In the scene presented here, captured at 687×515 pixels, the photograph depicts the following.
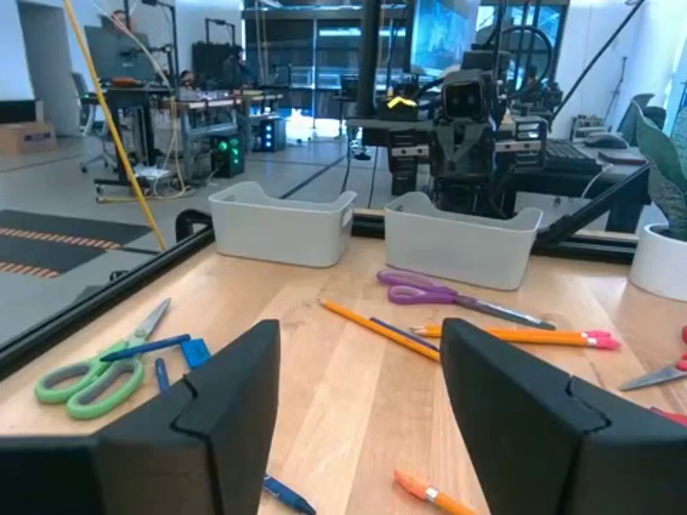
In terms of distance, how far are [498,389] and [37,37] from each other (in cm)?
707.6

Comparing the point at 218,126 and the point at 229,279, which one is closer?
the point at 229,279

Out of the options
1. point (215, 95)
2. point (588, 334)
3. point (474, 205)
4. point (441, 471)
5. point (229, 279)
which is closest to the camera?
point (441, 471)

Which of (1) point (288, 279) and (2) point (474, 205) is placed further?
(2) point (474, 205)

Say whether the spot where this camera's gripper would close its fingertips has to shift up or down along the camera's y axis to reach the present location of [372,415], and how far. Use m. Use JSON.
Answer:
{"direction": "down", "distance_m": 0.102}

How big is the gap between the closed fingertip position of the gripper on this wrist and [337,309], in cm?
40.6

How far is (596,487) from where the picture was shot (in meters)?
0.057

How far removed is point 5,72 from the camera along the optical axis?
521.3 cm

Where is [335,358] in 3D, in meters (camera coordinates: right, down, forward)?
(-0.008, 0.094, 0.430)

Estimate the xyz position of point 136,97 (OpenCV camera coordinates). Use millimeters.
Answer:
(-1613, -1243, 3528)

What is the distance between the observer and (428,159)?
1.881ft

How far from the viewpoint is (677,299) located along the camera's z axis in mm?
585

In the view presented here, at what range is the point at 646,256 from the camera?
610 mm

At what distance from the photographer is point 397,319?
50.6 cm

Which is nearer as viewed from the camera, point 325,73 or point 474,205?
point 474,205

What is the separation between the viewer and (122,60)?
3574mm

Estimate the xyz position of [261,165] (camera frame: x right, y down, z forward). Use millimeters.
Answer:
(-896, -997, 4985)

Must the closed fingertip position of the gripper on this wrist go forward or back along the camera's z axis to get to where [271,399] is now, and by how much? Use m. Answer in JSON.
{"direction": "back", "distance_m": 0.019}

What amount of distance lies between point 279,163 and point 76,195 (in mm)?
2009

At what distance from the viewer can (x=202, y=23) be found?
461.2cm

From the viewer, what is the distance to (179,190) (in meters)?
4.334

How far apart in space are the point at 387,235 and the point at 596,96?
436.5 cm

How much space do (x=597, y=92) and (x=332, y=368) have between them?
15.097 ft

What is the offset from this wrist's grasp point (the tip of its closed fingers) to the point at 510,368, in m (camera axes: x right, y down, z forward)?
(0.023, -0.001, -0.030)

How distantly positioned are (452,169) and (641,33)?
14.744 ft

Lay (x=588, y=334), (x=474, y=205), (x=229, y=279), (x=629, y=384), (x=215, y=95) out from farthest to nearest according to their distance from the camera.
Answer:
1. (x=215, y=95)
2. (x=474, y=205)
3. (x=229, y=279)
4. (x=588, y=334)
5. (x=629, y=384)

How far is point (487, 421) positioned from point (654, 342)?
0.496m
